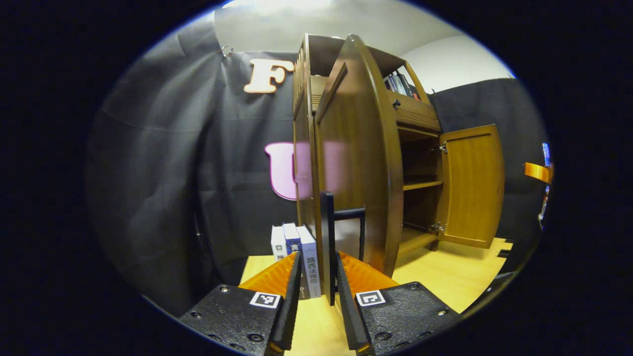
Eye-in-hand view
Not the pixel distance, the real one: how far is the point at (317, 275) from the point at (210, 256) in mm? 438
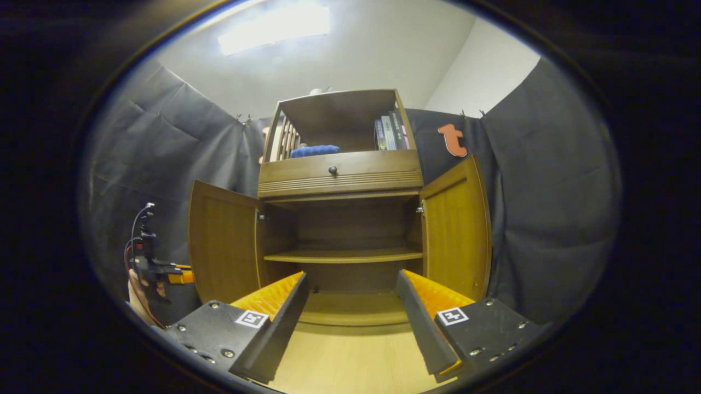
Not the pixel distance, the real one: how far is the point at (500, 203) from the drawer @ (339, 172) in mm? 1021
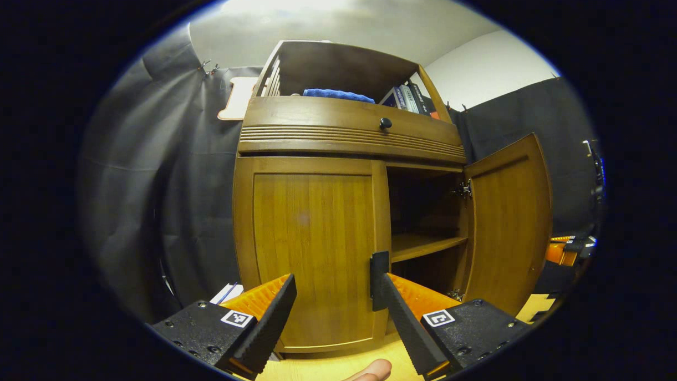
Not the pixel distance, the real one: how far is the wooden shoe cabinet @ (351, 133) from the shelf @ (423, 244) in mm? 343
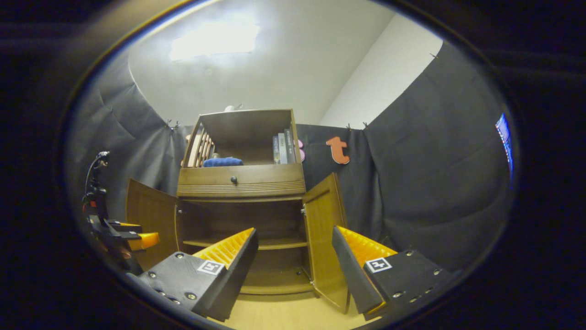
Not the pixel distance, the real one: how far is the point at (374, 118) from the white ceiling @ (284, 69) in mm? 1538
